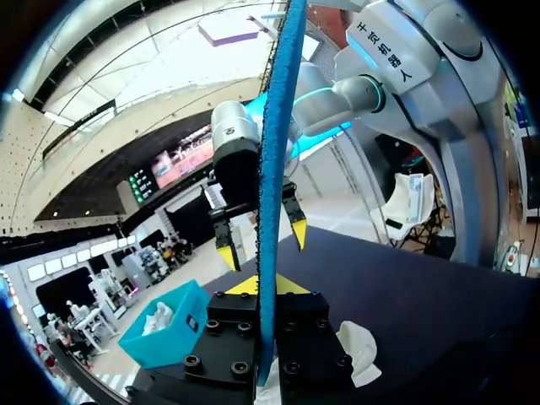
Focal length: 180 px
Query: As seen in the photo, which lies farther from the camera: the spot at (336, 155) or the insole at (274, 169)? Answer in JSON.
Result: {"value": "spot at (336, 155)"}
Query: Give me the range from the camera to the spot at (159, 340). [feet] No need to be exact. Answer in JSON.
Result: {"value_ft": 1}
Query: Depth of the spot at (391, 235) from the viewer (feet)? No need to be exact. Answer in JSON.
Result: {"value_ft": 4}
Query: Distance of the spot at (155, 236) from the lens (feet)? No need to be exact. Answer in JSON.
Result: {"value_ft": 20}
Query: I'm trying to figure out if the spot at (141, 192) or the spot at (150, 326) is closer to the camera. Which? Answer in JSON.
Result: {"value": "spot at (150, 326)"}
Query: What is the depth value of the spot at (195, 260) (feet)? No need to be exact. Answer in JSON.
Result: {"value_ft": 19}
Query: Q: distance between the insole at (274, 169) and the spot at (391, 235) (feet)? No need to be exact. Answer in JSON.
Result: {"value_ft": 5}
Query: Using depth, how far is the spot at (155, 236) from the spot at (150, 326) (feet)? No need to be exact. Answer in JSON.
Result: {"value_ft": 23}
